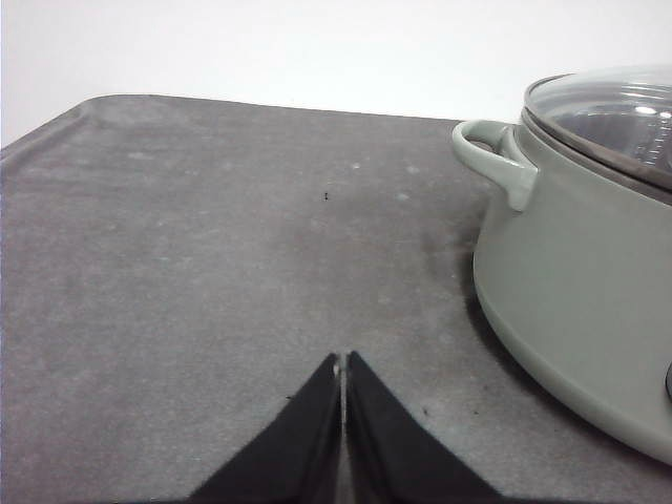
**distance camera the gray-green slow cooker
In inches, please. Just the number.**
8.8

